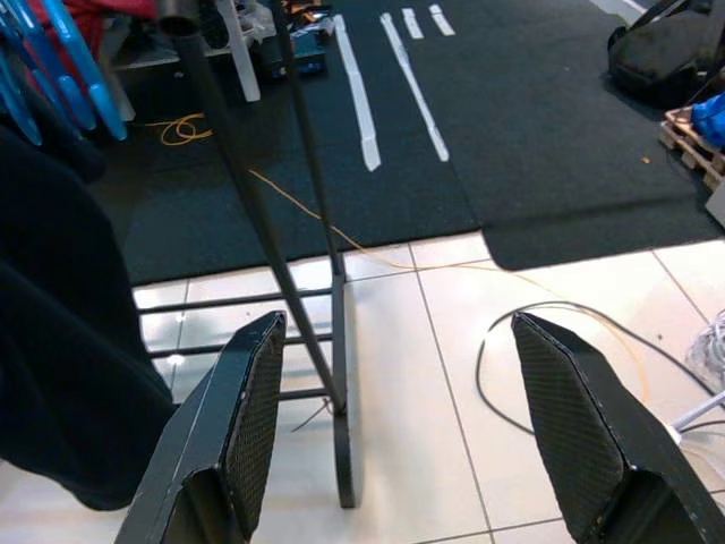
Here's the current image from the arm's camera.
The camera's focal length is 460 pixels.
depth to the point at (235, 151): 402 mm.
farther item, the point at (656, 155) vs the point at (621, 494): The point at (656, 155).
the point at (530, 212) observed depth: 1178 mm.
